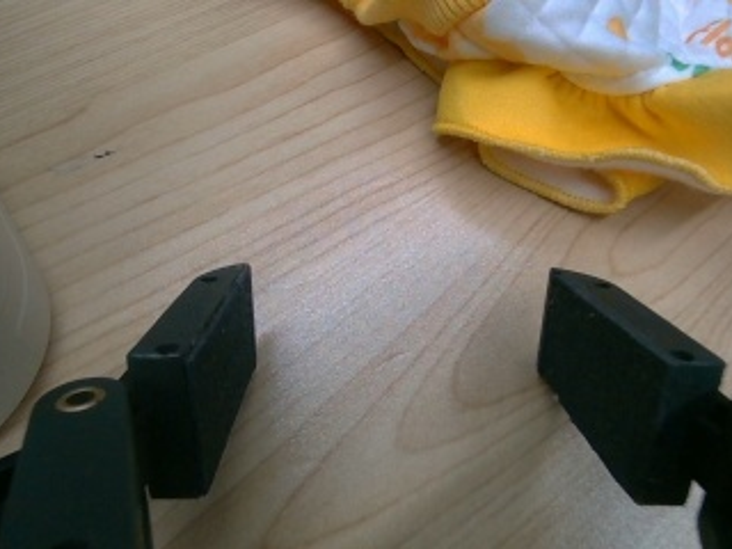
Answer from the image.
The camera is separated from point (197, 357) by 66 millimetres.
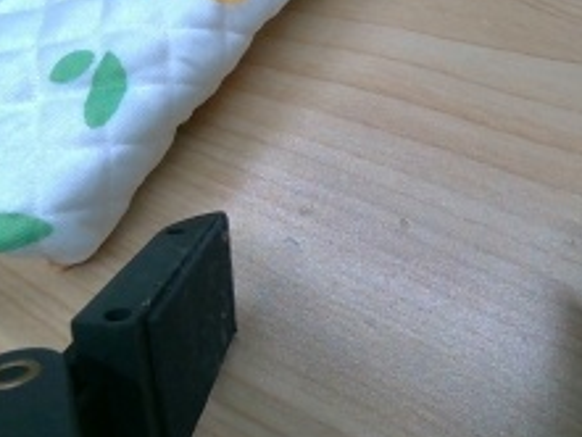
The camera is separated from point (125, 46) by 107 millimetres.
